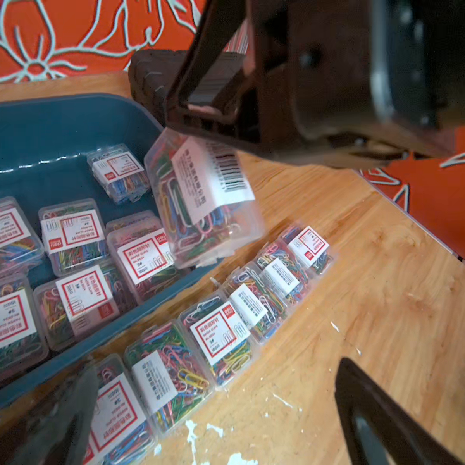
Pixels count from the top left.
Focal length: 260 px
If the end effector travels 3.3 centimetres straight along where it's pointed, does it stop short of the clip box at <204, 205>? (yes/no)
Yes.
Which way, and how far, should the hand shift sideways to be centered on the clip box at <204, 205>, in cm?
It comes to 0.7 centimetres to the left.
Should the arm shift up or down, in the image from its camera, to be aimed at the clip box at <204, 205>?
Up, as the camera sees it.
